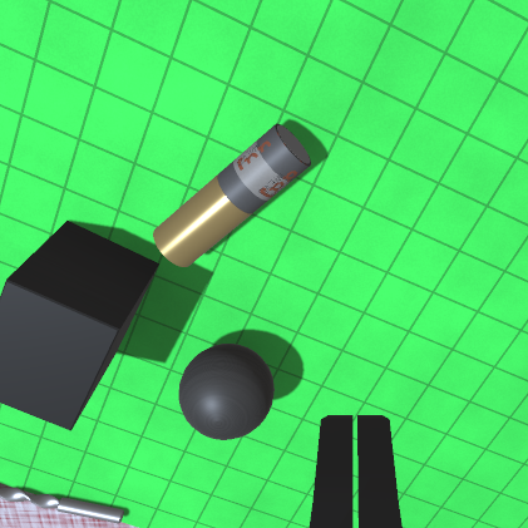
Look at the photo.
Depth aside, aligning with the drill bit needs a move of 0.16m to the left and 0.20m down.
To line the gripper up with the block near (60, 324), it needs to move 0.11m to the left.
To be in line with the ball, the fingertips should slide 0.05m to the left.
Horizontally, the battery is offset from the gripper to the left.
